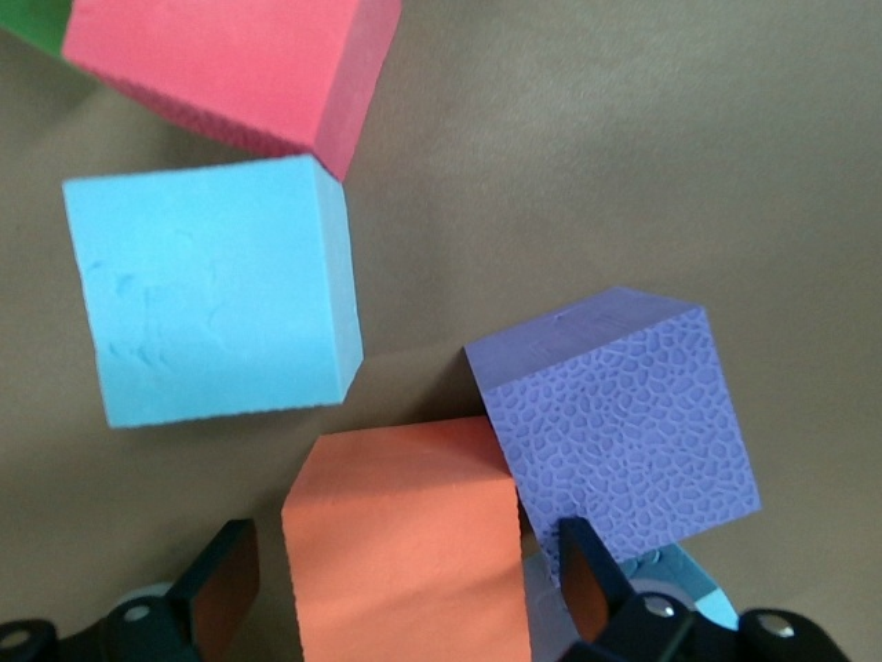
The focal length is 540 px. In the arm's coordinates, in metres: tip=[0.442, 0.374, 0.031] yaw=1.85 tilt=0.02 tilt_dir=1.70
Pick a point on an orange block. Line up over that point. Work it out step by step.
Orange block: at (405, 539)
Spot straight below the gripper: (409, 527)
Offset right in the image ≈ 0.000 m
Offset up in the image ≈ 0.008 m, after correcting for the viewing angle (in raw pixels, the point is below the landing spot)
Image right, in the arm's axes = (cos(yaw), sin(yaw)) = (cos(1.85), sin(1.85)) = (-0.276, 0.961)
Image up, in the arm's axes = (-sin(yaw), cos(yaw)) = (-0.961, -0.276)
Move = offset right · image right + offset up · image up = 0.000 · (-0.276, 0.961) + 0.008 · (-0.961, -0.276) = (-0.008, -0.002) m
Goal = tip + move = (0.442, 0.374) + (-0.008, -0.002) = (0.434, 0.372) m
Distance to move = √((-0.008)² + (-0.002)²) = 0.008 m
Lined up before the move (within 0.02 m)? 0.008 < 0.02, so yes
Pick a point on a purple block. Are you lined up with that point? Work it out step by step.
Purple block: at (622, 413)
Spot straight below the gripper: (409, 527)
Offset right in the image ≈ 0.057 m
Offset up in the image ≈ 0.041 m
Image right, in the arm's axes = (cos(yaw), sin(yaw)) = (cos(1.85), sin(1.85)) = (-0.276, 0.961)
Image up, in the arm's axes = (-sin(yaw), cos(yaw)) = (-0.961, -0.276)
Move = offset right · image right + offset up · image up = 0.057 · (-0.276, 0.961) + 0.041 · (-0.961, -0.276) = (-0.055, 0.043) m
Goal = tip + move = (0.442, 0.374) + (-0.055, 0.043) = (0.387, 0.417) m
Distance to move = √((-0.055)² + 0.043²) = 0.070 m
Lined up (within 0.02 m)? 0.070 ≥ 0.02, so no
